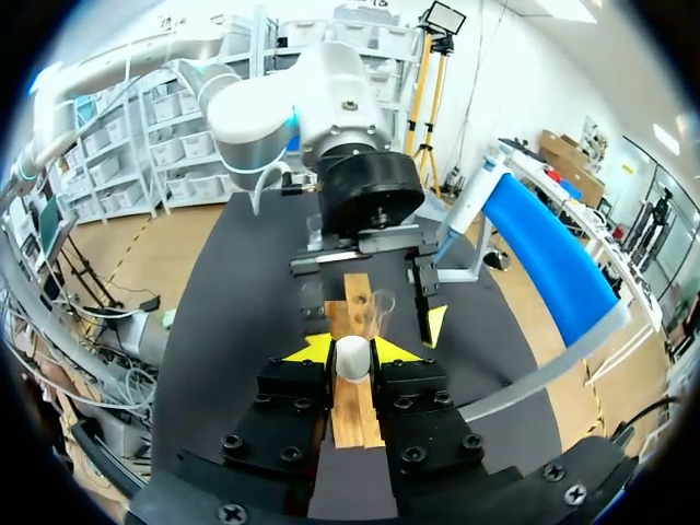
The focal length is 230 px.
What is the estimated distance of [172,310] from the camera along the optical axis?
43.90 inches

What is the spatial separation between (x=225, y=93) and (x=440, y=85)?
192.4 cm

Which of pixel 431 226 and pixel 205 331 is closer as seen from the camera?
pixel 205 331

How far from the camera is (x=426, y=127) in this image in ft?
6.591

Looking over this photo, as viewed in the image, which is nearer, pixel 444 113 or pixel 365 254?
pixel 365 254

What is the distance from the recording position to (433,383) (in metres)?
0.071

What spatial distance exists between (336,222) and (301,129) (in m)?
0.121

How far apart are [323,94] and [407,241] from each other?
0.561ft

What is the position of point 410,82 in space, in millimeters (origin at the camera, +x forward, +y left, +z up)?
(1580, -495, 1524)

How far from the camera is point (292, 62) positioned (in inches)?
57.39

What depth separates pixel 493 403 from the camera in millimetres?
188

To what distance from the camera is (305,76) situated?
0.676ft

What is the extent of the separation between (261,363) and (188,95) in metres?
2.066

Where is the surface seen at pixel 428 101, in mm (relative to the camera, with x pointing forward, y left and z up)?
(1812, -719, 1505)

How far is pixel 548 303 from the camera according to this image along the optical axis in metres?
0.168

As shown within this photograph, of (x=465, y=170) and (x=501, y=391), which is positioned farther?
(x=465, y=170)

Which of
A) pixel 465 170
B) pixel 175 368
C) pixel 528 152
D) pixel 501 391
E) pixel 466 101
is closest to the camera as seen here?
pixel 501 391

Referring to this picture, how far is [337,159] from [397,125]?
2147mm

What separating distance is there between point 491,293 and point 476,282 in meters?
0.045

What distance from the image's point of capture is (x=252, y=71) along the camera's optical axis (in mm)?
1141

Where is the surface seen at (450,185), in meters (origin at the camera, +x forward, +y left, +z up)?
(2.477, -1.126, 0.822)

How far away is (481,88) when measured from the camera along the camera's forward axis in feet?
5.617

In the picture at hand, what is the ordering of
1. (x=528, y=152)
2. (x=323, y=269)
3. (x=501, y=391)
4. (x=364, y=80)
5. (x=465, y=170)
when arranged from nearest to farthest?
(x=501, y=391) < (x=364, y=80) < (x=323, y=269) < (x=528, y=152) < (x=465, y=170)
